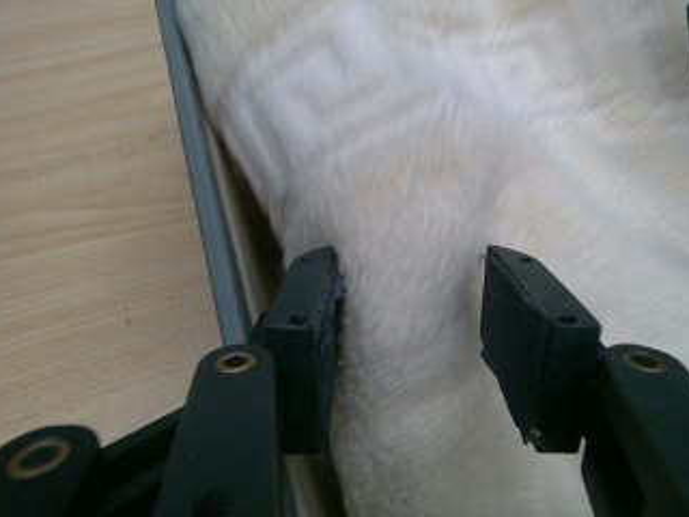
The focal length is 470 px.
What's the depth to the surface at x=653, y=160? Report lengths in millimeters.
214 millimeters.
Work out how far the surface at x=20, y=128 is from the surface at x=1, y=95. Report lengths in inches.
1.2 inches.
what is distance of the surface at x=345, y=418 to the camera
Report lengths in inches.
3.9 inches.
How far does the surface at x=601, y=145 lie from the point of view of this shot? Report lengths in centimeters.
21.5 centimeters.
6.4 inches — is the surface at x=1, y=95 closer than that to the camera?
Nope.
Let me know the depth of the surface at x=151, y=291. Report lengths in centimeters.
20.0 centimeters.
